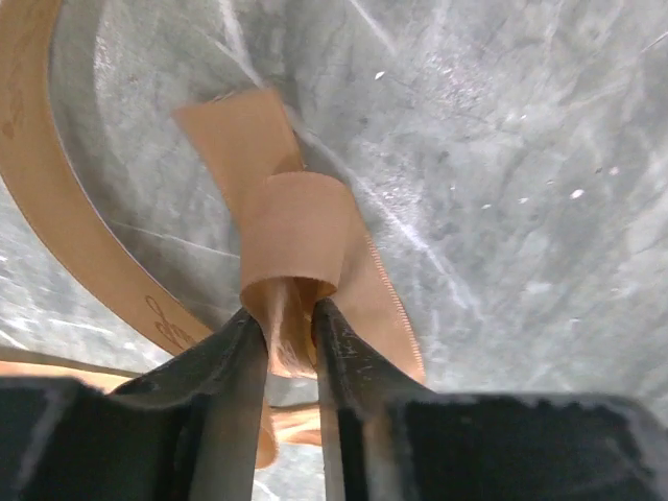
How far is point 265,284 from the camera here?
122mm

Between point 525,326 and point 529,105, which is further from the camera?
point 525,326

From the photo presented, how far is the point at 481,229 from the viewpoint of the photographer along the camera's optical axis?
0.139 m

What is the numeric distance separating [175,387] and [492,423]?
2.19 inches

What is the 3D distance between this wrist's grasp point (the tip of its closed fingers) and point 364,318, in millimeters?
25

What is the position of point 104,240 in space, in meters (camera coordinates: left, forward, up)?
(0.070, 0.135, 0.003)

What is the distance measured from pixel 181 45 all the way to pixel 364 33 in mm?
45

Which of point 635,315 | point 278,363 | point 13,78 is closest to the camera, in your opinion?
point 13,78

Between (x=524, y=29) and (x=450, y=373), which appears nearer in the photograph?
(x=524, y=29)

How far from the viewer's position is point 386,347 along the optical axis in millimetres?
161

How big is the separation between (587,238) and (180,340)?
0.446ft

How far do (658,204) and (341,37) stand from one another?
0.344 ft

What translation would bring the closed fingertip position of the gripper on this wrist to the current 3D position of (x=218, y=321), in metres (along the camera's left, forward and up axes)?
(0.027, 0.006, -0.006)

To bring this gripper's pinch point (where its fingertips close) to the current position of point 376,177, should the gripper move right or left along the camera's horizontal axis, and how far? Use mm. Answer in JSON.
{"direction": "right", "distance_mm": 25}

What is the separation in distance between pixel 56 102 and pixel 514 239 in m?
0.135

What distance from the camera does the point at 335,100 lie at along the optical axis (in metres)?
0.116

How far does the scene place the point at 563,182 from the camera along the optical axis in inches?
5.18

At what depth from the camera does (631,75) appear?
0.116 meters

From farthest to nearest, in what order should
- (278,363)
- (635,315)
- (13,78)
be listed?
(635,315), (278,363), (13,78)

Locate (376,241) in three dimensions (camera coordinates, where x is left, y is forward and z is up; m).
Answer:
(-0.013, 0.140, 0.003)

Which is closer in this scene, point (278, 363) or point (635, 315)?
point (278, 363)

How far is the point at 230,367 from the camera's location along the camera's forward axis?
0.085 meters

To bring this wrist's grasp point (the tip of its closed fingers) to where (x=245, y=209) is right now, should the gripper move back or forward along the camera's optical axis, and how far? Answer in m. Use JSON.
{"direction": "back", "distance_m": 0.019}

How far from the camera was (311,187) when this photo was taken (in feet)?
0.403

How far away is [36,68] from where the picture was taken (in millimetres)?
108

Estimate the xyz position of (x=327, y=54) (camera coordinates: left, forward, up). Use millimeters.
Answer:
(2, 110, 48)

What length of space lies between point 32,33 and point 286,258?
82mm
